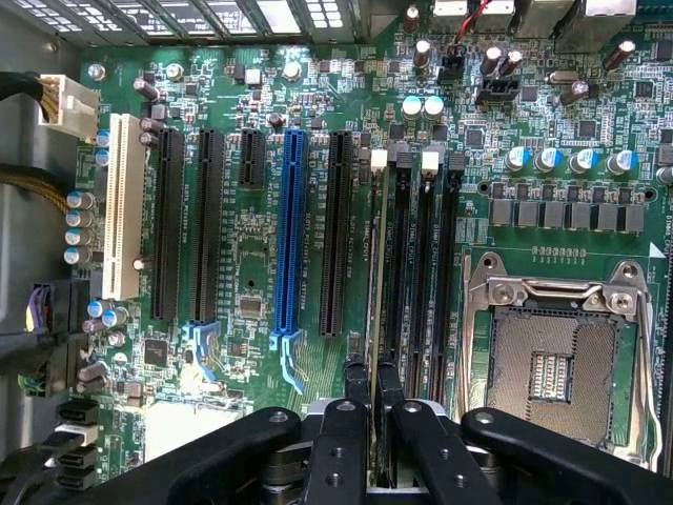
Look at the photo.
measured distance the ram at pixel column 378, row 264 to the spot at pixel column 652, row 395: 12.6 centimetres
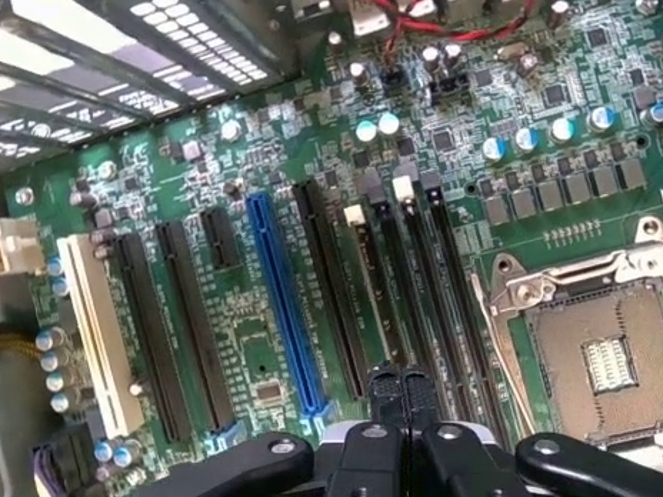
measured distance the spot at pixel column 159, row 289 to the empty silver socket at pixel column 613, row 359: 18.8 centimetres
